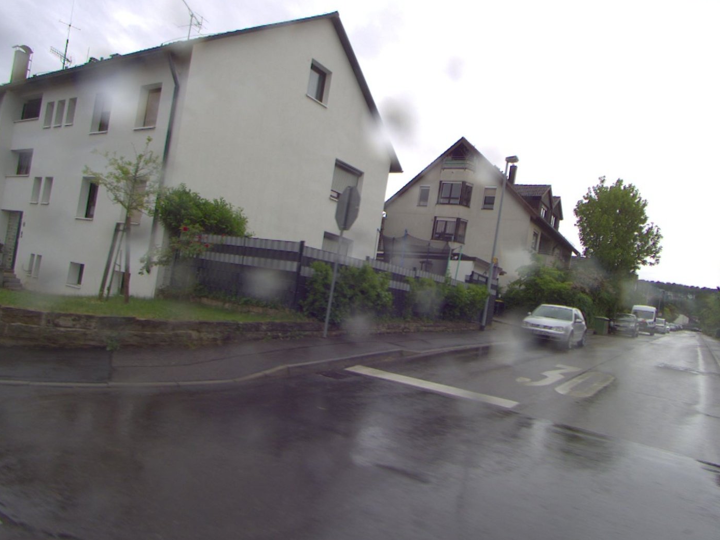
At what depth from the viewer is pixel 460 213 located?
38769mm

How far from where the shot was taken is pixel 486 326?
18.4m

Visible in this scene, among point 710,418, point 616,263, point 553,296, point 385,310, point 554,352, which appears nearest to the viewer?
point 710,418

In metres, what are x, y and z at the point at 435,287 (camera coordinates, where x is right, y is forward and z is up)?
(2.25, 14.98, -0.50)

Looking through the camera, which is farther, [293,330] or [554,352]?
[554,352]

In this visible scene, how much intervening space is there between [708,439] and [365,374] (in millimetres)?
5045

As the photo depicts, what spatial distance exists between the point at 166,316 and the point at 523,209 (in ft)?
107

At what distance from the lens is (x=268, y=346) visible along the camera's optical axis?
29.4 feet

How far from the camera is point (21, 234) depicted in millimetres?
19299

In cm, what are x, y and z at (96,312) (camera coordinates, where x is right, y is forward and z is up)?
(-405, 804, -63)

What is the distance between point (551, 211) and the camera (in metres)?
42.7

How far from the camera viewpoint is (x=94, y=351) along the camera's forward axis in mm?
7362

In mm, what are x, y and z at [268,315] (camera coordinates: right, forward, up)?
(-1911, 10874, -922)

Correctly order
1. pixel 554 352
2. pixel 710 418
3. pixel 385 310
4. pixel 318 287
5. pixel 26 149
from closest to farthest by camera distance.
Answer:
pixel 710 418, pixel 318 287, pixel 385 310, pixel 554 352, pixel 26 149

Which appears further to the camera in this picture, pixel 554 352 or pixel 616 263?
pixel 616 263

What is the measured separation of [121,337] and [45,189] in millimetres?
13894

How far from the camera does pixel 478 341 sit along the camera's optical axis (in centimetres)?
1499

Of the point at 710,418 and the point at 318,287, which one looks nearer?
the point at 710,418

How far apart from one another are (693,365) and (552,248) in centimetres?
2676

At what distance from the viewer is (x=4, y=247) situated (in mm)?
20653

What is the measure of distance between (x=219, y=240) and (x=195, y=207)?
188 centimetres

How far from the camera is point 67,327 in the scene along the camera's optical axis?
7.41m

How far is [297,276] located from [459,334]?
6.91 m
